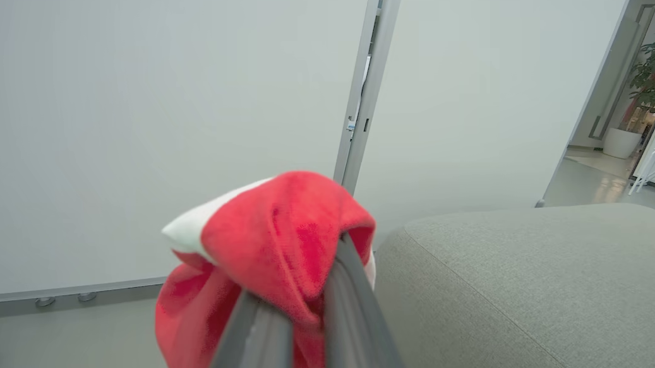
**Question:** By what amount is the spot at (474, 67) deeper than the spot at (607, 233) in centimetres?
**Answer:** 17.4

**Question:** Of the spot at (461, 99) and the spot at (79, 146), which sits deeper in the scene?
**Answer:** spot at (461, 99)

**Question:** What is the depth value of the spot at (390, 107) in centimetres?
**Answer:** 82.2

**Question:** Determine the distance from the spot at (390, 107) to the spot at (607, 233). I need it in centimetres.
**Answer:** 56.3

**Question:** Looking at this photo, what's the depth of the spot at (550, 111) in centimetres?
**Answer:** 115.4

